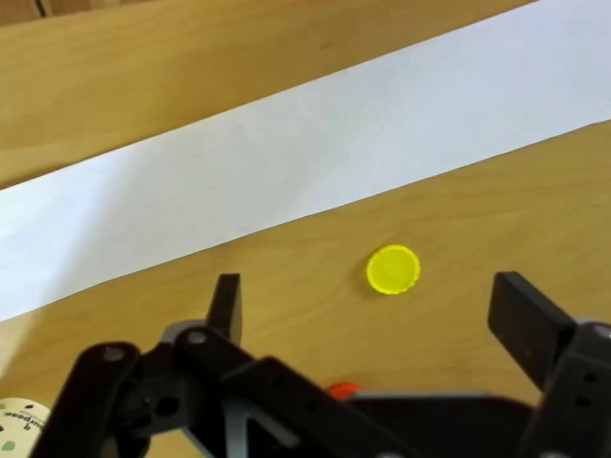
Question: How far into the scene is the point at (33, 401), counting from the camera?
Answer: roughly 302 mm

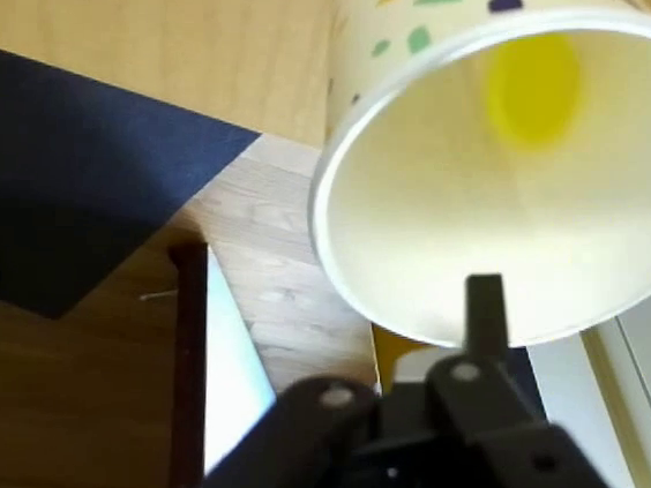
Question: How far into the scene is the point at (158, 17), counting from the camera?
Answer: roughly 251 mm

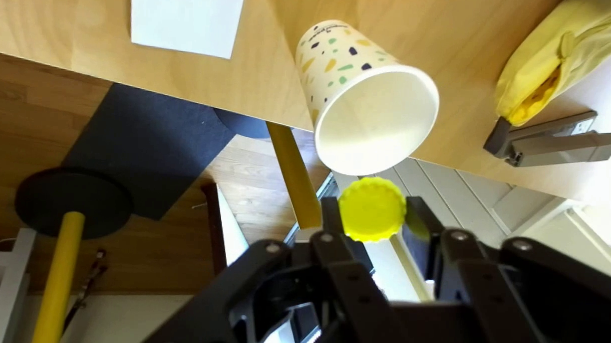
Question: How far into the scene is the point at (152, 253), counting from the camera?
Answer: roughly 1694 mm

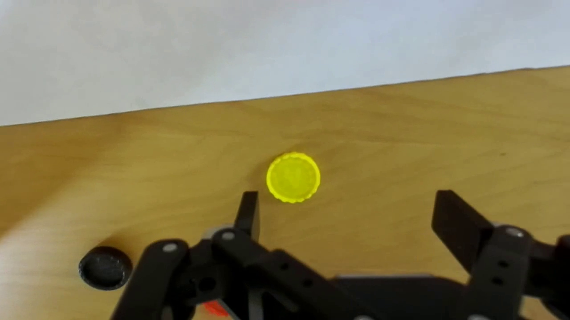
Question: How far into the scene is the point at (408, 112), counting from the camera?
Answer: roughly 185 mm

